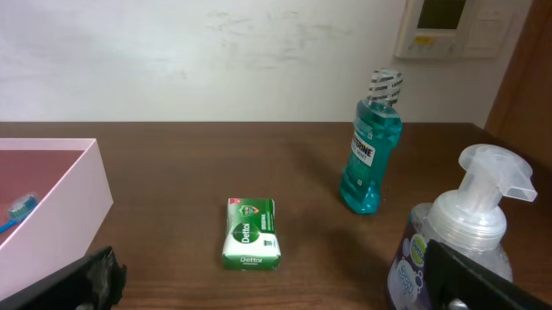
To place the green soap packet at the pump bottle located at 463,222, the robot would have to move it horizontally to the right in the image.
To line up with the gripper, the teal mouthwash bottle located at 377,122 must be moved to the left in this image.
depth from camera, the pump bottle located at 463,222 vs the teal mouthwash bottle located at 377,122: closer
Judged by distance to the camera, the pump bottle located at 463,222 versus the green soap packet is closer.
For the pump bottle located at 463,222 versus the teal mouthwash bottle located at 377,122 in the camera frame, the vertical direction is down.
the on-screen vertical direction for getting the green soap packet to the teal mouthwash bottle located at 377,122 is up
